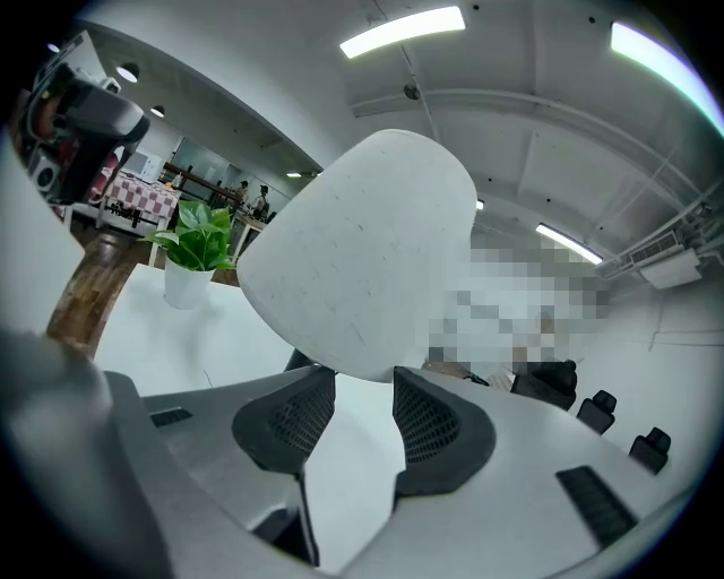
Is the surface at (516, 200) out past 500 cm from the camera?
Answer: No.
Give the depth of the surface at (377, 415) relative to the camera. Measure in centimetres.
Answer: 34.0 cm.
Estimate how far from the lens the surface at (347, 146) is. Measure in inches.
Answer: 110.3 in.
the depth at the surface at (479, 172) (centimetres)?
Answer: 241.8 cm.
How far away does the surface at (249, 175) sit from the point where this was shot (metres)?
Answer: 4.949 m.
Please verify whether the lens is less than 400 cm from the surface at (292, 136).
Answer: Yes.
